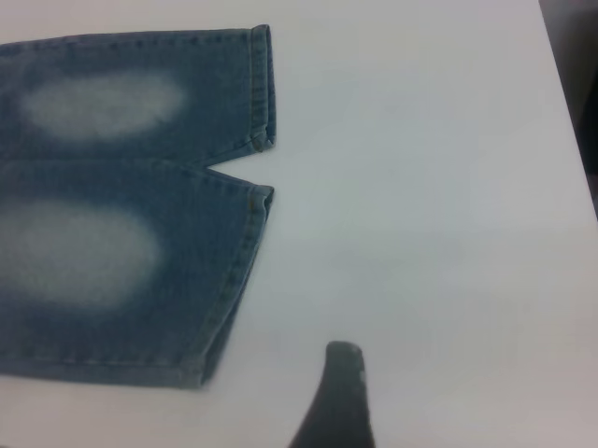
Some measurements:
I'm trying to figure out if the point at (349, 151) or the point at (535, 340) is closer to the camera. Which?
The point at (535, 340) sits closer.
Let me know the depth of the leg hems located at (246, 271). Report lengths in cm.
It's about 47.5 cm away.
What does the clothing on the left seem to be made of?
It seems to be made of denim.
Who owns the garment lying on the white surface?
I can't tell from the photo who owns it.
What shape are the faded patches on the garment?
Roughly oval, with soft edges.
